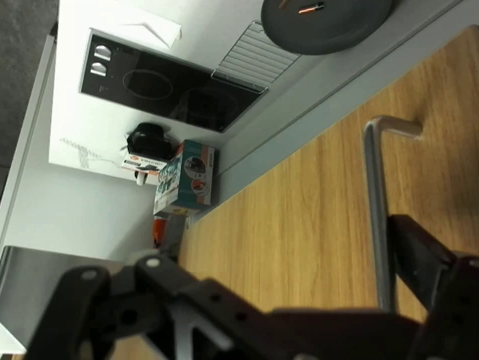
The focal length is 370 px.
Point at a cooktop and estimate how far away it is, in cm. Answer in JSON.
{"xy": [142, 79], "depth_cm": 107.3}
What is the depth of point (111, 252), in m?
1.729
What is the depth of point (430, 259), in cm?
12.6
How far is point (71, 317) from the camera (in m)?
0.091
